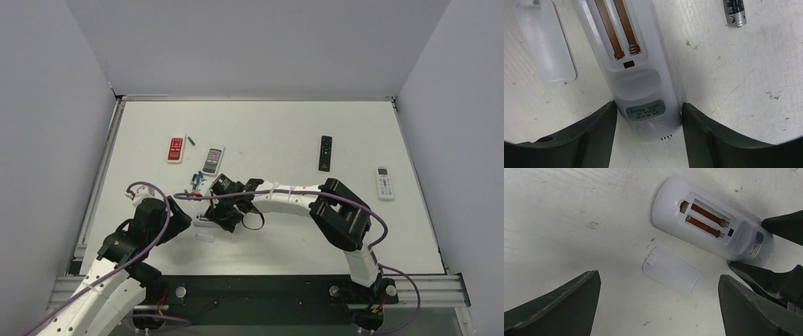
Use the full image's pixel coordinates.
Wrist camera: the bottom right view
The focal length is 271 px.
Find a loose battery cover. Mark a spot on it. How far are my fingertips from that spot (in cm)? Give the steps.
Where the fingertips would meet: pixel (657, 279), depth ~ 14.9 cm
Loose battery cover: pixel (670, 271), depth ~ 24.9 cm
Ahead = object depth - fingertip depth = 24.9 - 14.9 = 10.0 cm
Right of the fingertips ~ 0.8 cm
Down from the fingertips ~ 0.4 cm
Total distance = sqrt(ahead**2 + right**2 + down**2) = sqrt(10.0**2 + 0.8**2 + 0.4**2) = 10.0 cm
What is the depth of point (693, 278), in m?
0.262
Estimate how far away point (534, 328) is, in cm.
8.0
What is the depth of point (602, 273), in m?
0.222
